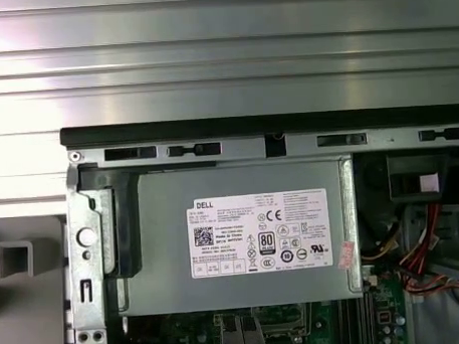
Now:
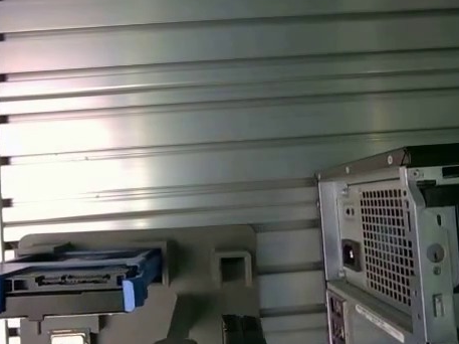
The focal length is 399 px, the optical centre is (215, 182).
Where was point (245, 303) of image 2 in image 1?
[50, 294]
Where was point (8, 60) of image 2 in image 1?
out of view
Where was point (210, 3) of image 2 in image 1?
out of view
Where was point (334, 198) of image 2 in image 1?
hidden
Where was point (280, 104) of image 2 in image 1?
[94, 94]
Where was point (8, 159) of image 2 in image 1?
out of view
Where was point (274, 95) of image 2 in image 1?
[88, 84]
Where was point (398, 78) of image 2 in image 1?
[216, 67]
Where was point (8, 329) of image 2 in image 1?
out of view
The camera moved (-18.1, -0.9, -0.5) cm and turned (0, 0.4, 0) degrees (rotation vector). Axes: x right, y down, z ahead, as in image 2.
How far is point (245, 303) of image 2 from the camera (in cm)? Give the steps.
Match in image 1: (50, 294)
Lens distortion: small
Without the rotation = (50, 294) rotated by (0, -0.4, 0) degrees = (47, 294)
Parallax in x = 47 − 245 = -198 px
Pixels from centre = 47 − 215 = -168 px
Depth = (focal length × move right − pixels from centre × move ahead) ÷ parallax = (399 × (-18.1) − (-168) × (-0.5)) ÷ (-198) = (-7221.9 − 84) ÷ (-198) = -7305.9 ÷ (-198) = 36.9 cm
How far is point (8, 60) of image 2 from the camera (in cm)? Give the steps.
Match in image 1: out of view, so can't triangulate
Depth by eye ≈ 37.7 cm
